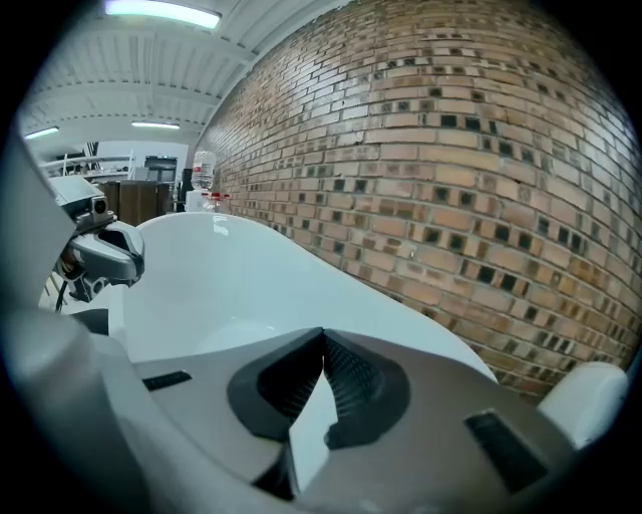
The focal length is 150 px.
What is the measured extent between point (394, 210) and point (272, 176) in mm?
707

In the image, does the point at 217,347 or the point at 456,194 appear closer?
the point at 456,194

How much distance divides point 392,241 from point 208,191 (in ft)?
6.233

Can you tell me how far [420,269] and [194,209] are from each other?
6.329ft

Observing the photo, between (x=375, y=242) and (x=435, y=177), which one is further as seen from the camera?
(x=375, y=242)

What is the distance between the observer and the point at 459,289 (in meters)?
0.333

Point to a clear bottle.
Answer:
(204, 166)

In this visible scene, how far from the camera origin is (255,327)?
0.690 meters

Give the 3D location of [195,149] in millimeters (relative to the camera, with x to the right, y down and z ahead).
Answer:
(-2956, -2483, 2489)

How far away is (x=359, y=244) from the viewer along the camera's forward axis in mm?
523

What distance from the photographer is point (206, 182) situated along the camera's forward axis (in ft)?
4.444

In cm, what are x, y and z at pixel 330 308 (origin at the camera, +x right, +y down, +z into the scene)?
(3.5, 20.1, 54.7)

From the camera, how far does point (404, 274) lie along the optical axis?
0.435m

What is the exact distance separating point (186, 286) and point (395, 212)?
36.40 inches

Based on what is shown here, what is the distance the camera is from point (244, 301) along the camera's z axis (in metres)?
0.727

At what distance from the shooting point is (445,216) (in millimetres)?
341

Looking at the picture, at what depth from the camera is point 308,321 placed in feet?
1.962

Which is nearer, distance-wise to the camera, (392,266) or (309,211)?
(392,266)
